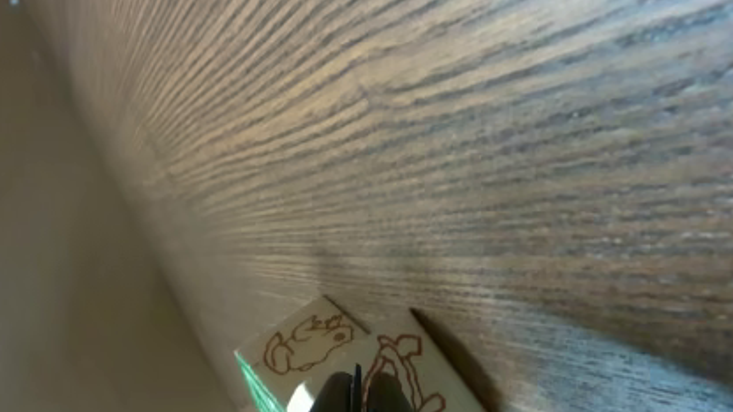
The range from the camera to the point at (474,34) is 7.3 centimeters.
Along the camera's viewing axis, the point at (571,143) is 6.8 centimeters out.
As the crow flies, the point at (658,300) to the point at (536,328) is 2.6 centimeters.
In the real scene, the point at (571,143) and the point at (474,34) are separated by 1.8 centimeters, point to point.
The point at (256,220) and the point at (485,393) are 10.1 centimeters apart.
Checking the point at (658,300) against the point at (337,270), the farther from the camera turns out to be the point at (337,270).
The photo places the point at (256,220) at a depth of 19.0 centimeters.
Measured from the camera, the point at (485,393) is 11.7 centimeters away.
